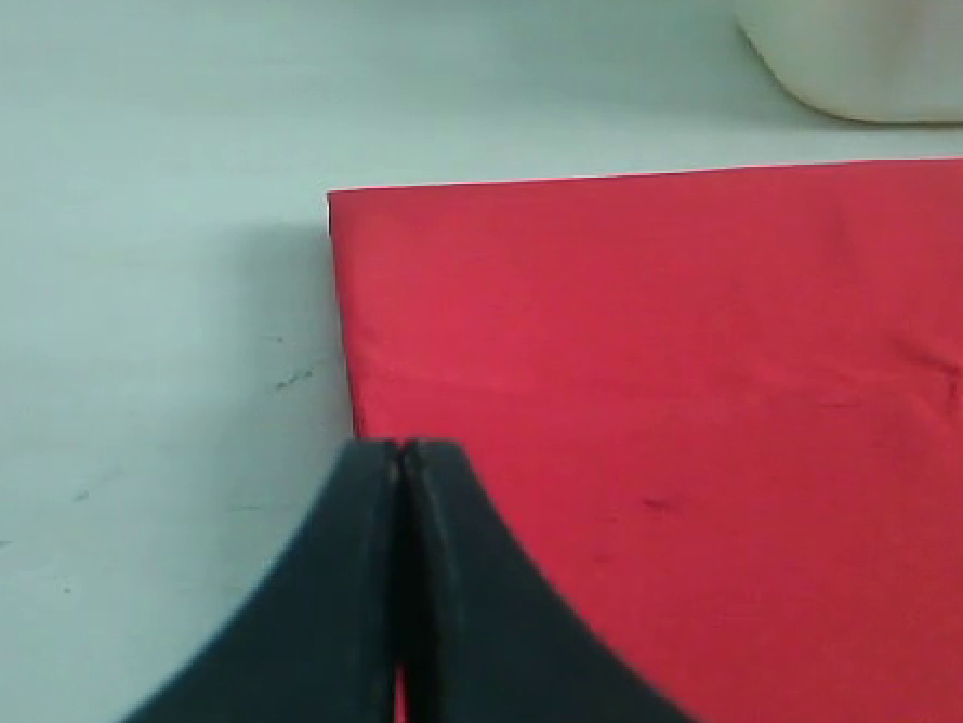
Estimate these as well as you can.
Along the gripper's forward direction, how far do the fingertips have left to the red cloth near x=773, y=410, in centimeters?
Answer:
roughly 20.1 centimeters
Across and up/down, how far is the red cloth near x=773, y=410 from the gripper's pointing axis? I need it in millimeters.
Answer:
119 millimeters to the right and 102 millimeters down
